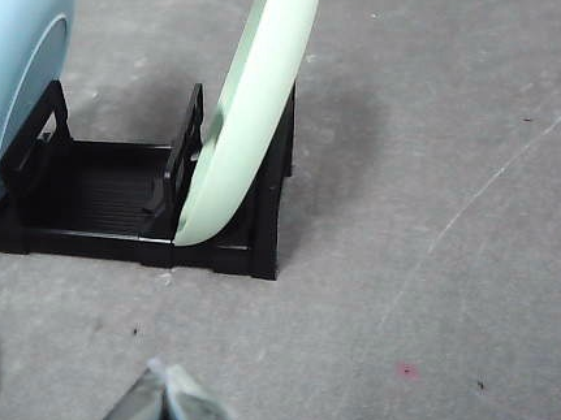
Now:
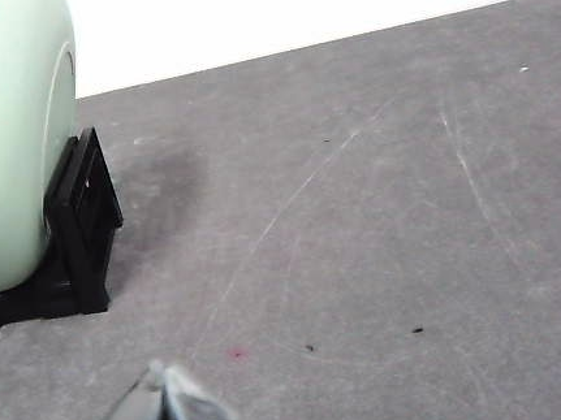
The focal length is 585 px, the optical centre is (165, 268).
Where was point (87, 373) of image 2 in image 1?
[257, 348]
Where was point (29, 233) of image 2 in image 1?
[233, 212]
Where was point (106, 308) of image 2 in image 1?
[274, 277]
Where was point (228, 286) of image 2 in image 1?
[402, 287]
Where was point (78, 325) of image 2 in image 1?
[246, 289]
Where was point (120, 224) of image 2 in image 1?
[290, 174]
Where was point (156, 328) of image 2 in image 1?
[325, 315]
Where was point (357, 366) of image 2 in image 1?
[525, 419]
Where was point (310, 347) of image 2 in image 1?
[480, 384]
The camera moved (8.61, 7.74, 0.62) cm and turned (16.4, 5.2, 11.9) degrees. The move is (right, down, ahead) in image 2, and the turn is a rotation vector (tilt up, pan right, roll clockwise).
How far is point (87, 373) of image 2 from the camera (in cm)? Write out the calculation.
Same point in image 1: (257, 348)
Lens distortion: small
Without the rotation = (257, 348) rotated by (-16.4, -5.2, -11.9) degrees = (242, 510)
Shift in x = 242 - 87 = 155 px
Pixels from centre = 242 - 165 = 77 px
Depth = (focal length * move right - pixels from centre * move ahead) / shift = (585 * 8.61 - 77 * 0.62) / 155 = (5036.85 - 47.74) / 155 = 4989.11 / 155 = 32.2 cm
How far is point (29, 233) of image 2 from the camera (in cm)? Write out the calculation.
Same point in image 1: (233, 212)
Lens distortion: small
Without the rotation = (233, 212) rotated by (-16.4, -5.2, -11.9) degrees = (185, 372)
Shift in x = 185 - 29 = 156 px
Pixels from centre = 185 - 165 = 20 px
Depth = (focal length * move right - pixels from centre * move ahead) / shift = (585 * 8.61 - 20 * 0.62) / 156 = (5036.85 - 12.4) / 156 = 5024.45 / 156 = 32.2 cm
